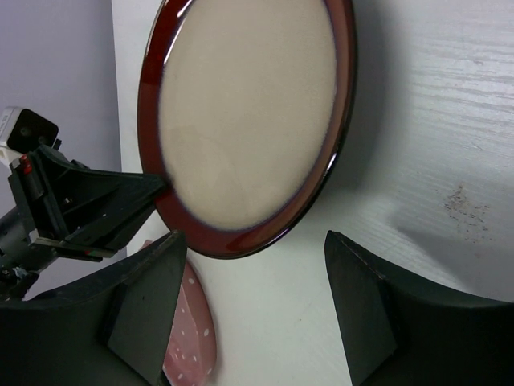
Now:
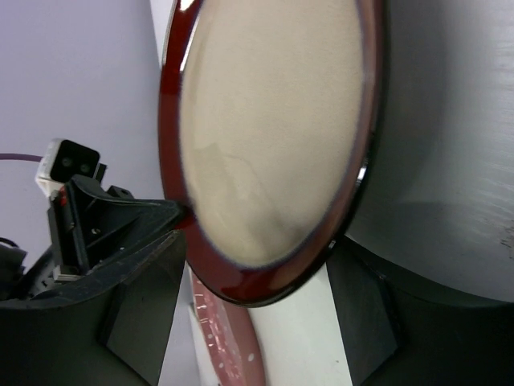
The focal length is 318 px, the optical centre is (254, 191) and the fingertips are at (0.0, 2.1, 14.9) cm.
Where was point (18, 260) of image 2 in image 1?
out of view
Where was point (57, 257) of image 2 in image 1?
[29, 223]
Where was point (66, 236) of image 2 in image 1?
[34, 203]
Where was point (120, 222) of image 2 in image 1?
[97, 192]
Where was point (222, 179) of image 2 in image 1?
[199, 157]
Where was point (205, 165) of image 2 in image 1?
[182, 144]
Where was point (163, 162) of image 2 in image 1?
[141, 139]
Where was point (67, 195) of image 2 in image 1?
[33, 163]
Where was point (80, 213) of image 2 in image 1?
[51, 182]
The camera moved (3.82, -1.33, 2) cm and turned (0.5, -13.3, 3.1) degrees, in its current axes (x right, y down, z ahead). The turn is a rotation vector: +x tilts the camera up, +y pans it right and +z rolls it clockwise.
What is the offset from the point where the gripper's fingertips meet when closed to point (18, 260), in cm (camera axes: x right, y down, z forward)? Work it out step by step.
Match in image 1: out of view, so can't triangulate
Depth by eye ≈ 26.8 cm
Right of the camera ≈ -20.2 cm
Down from the camera ≈ 5.9 cm
From the fingertips = (right, down, depth) − fingertips = (-20.2, 5.9, 26.8) − (0.0, 2.1, 14.9) = (-20.2, 3.8, 11.9) cm
Would closing now pinch that exact spot? no
